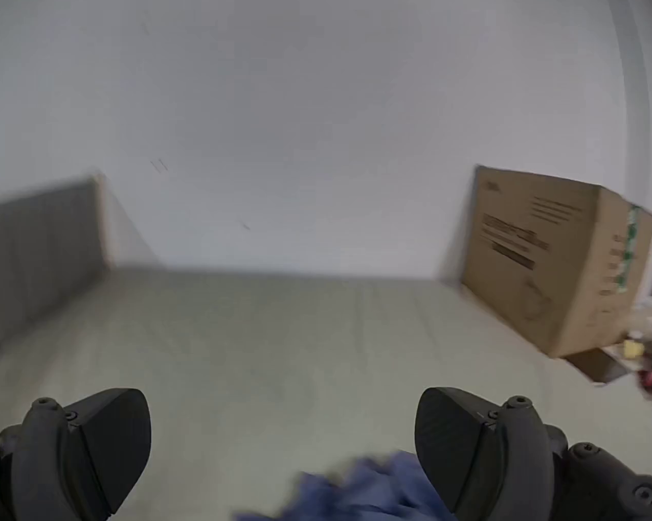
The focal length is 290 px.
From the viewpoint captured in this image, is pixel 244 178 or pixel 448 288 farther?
pixel 448 288

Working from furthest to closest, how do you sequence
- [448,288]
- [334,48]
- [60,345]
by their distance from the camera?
[448,288] > [334,48] > [60,345]

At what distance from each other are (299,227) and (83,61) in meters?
1.17

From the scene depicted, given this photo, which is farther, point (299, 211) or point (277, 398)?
point (299, 211)

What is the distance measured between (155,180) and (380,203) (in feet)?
2.83

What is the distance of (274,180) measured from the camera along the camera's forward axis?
39.63 inches

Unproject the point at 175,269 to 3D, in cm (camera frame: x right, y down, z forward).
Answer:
(-60.1, 4.0, 105.4)

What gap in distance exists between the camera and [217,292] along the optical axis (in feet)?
2.97

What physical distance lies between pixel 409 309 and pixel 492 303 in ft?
1.22

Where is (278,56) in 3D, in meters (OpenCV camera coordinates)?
(-0.143, -0.723, 0.850)

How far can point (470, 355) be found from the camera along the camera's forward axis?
694 mm

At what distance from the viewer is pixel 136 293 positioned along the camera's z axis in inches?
32.15

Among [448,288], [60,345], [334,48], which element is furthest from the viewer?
[448,288]

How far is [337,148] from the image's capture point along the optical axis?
996mm

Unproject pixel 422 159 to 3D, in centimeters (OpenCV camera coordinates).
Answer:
(37.9, -38.4, 104.8)

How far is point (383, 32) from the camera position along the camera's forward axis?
853 mm

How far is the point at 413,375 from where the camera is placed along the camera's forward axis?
60.8cm

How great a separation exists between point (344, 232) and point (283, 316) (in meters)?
0.44

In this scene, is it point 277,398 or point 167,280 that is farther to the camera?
point 167,280

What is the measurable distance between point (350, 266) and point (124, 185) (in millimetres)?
959

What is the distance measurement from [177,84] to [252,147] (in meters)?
0.38

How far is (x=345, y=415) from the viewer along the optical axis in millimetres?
487

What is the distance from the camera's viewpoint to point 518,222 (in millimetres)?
873
